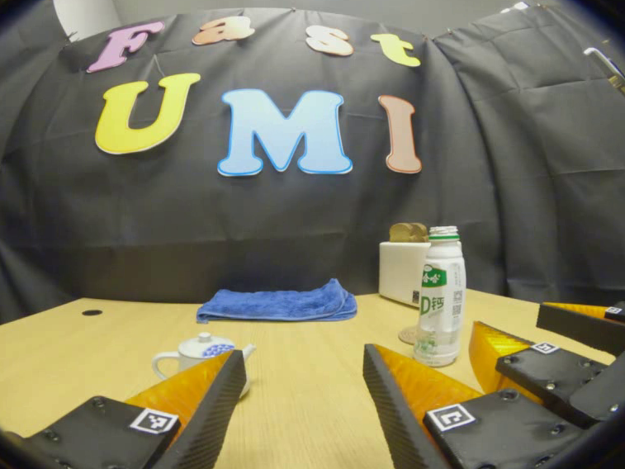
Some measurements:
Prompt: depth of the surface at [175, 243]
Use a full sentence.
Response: The camera is separated from the surface at [175, 243] by 25.3 in.

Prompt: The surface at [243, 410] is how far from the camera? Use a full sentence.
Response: In camera coordinates, the surface at [243, 410] has a depth of 8.5 in.

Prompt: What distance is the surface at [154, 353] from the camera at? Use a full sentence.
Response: The camera's distance to the surface at [154, 353] comes out to 13.0 in.

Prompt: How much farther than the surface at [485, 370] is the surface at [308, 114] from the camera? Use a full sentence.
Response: The surface at [308, 114] is farther from the camera than the surface at [485, 370] by 25.4 in.

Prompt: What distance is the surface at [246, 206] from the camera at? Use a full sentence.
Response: From the look of it, the surface at [246, 206] is 27.1 in from the camera.

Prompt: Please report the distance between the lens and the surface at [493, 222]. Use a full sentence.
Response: The distance from the camera to the surface at [493, 222] is 30.2 in.

